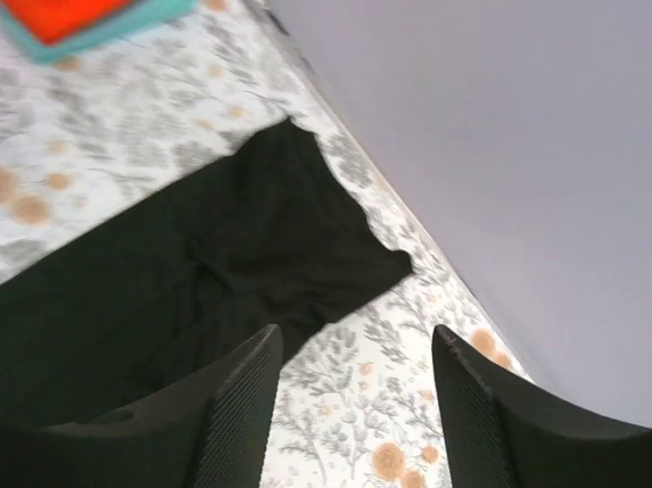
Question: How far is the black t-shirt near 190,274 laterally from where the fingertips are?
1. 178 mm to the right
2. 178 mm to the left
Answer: 2

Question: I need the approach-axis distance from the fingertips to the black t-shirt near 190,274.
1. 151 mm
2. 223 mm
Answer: 2

